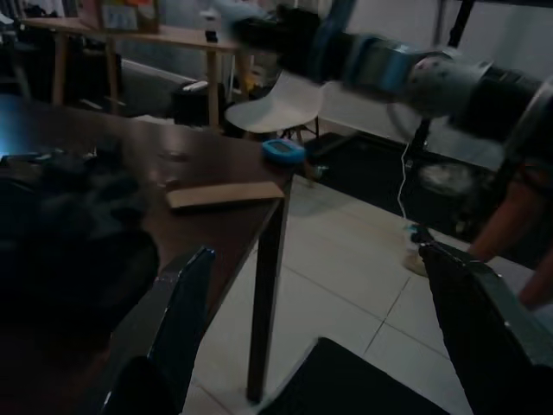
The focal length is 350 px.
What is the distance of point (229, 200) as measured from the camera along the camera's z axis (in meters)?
0.45

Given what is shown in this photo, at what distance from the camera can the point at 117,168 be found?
1.290 feet

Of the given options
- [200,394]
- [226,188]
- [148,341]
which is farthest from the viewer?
[200,394]

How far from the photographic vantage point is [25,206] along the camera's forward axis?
25.5cm

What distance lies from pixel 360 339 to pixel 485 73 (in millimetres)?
1017

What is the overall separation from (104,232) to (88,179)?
63 mm

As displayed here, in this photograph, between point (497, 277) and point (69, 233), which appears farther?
point (69, 233)

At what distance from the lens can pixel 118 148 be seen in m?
0.40

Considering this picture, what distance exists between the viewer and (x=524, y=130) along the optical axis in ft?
0.90

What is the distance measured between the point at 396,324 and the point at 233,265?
3.377ft

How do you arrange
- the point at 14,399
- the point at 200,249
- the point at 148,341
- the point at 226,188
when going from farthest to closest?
the point at 226,188 > the point at 14,399 > the point at 200,249 > the point at 148,341

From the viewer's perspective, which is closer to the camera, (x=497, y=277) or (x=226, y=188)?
(x=497, y=277)

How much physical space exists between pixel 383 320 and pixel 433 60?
109.7 cm

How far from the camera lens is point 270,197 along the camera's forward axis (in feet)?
1.56

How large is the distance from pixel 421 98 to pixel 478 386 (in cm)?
27.2

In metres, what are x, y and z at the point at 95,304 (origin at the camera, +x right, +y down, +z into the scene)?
(-0.140, 0.076, 0.263)

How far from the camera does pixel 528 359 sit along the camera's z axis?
63 millimetres

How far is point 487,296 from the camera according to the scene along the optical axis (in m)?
0.08

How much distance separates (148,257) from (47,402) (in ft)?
0.43

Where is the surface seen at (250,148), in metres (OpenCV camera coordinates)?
(-0.054, -0.096, 0.605)

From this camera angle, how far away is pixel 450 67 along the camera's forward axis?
11.32 inches

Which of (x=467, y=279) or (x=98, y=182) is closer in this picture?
(x=467, y=279)

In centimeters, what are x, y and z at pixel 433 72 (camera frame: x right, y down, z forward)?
(12.5, -11.0, 29.1)
